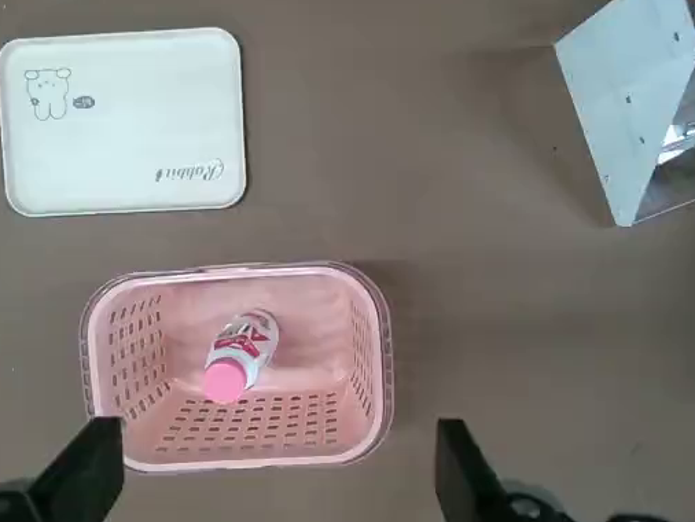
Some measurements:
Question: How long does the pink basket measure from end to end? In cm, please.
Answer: around 29.8 cm

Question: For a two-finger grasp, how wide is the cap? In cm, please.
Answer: Roughly 3.8 cm.

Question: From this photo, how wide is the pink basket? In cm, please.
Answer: I'd put it at 19.9 cm.

